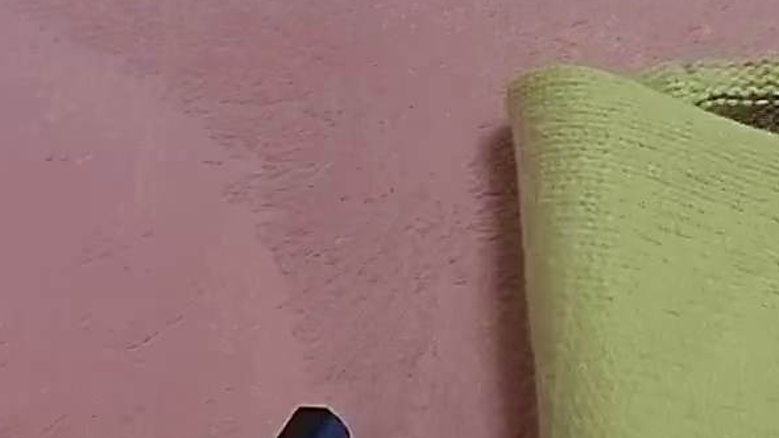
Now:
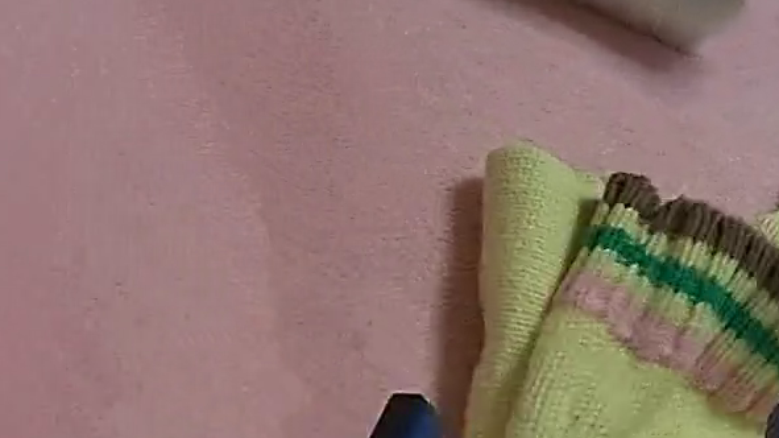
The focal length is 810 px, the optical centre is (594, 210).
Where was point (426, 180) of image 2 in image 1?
[462, 124]
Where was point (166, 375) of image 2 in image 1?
out of view
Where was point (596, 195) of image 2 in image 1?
moved
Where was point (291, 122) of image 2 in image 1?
[272, 103]
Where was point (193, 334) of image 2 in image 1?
[202, 411]
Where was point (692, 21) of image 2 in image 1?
out of view
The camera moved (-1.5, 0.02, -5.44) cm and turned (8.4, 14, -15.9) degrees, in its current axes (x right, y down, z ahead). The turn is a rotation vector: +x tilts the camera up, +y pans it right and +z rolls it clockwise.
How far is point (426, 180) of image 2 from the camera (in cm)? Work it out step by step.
Match in image 1: (462, 124)
Lens distortion: small
Without the rotation = (462, 124) rotated by (-8.4, -14, 15.9) degrees = (265, 177)
Disparity in x = 265 − 426 = -161 px
Pixels from centre = 265 − 594 = -329 px
Depth = (focal length × move right − pixels from centre × move ahead) ÷ disparity = (810 × (-1.5) − (-329) × (-5.44)) ÷ (-161) = (-1215 − 1789.76) ÷ (-161) = -3004.76 ÷ (-161) = 18.7 cm
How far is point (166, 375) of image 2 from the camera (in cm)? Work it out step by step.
Match in image 1: out of view, so can't triangulate
Estimated depth ≈ 13.7 cm
